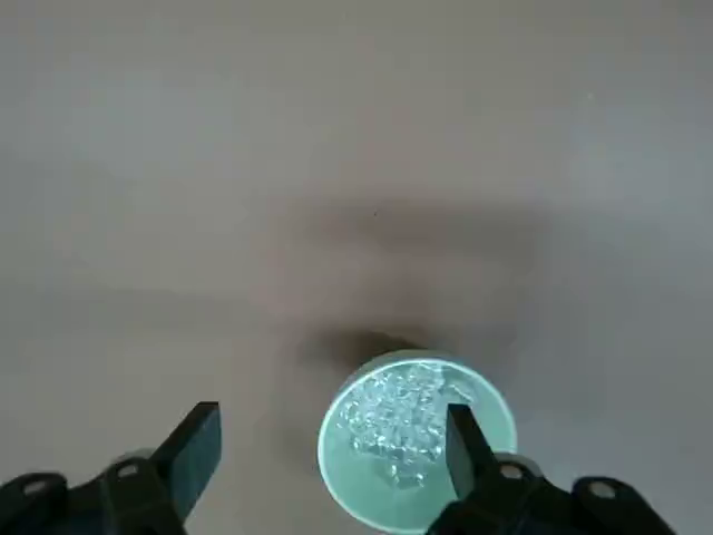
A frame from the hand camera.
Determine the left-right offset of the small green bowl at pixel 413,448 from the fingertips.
43mm to the right.
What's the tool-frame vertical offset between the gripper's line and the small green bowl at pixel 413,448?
82mm down.
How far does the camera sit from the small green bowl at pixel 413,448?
Around 287mm.
